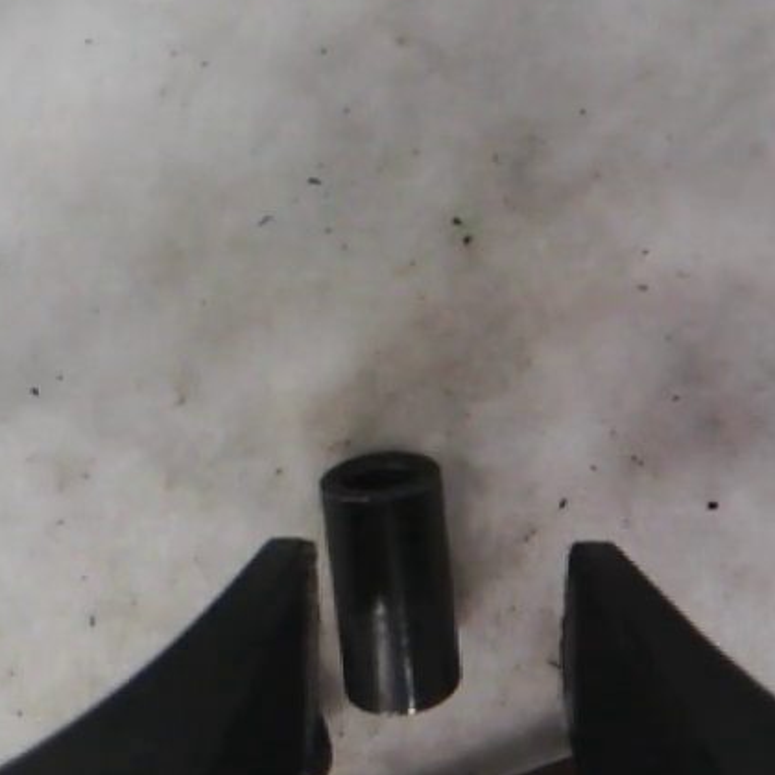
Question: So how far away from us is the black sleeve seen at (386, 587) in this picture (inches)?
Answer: 5in

